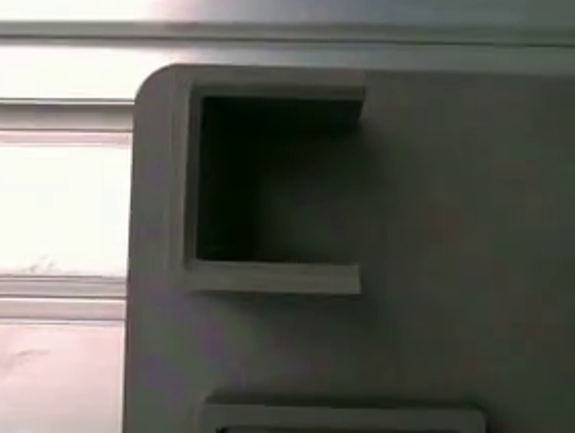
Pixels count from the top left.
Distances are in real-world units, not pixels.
Report the point-to-point distance between the point at (551,162) and the point at (117,227).

About 97 millimetres

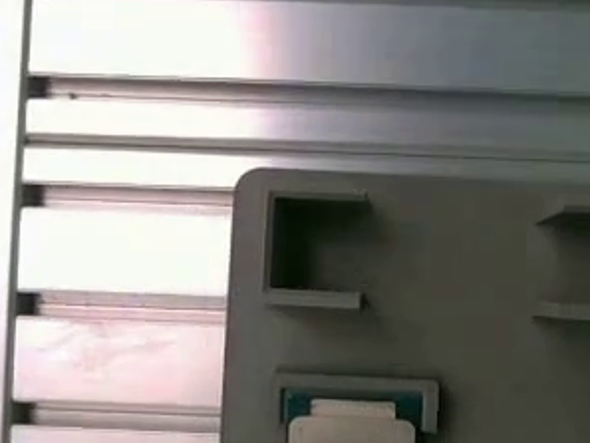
Report the point-to-point distance between the point at (118,112) and the point at (406,221).

About 114 millimetres

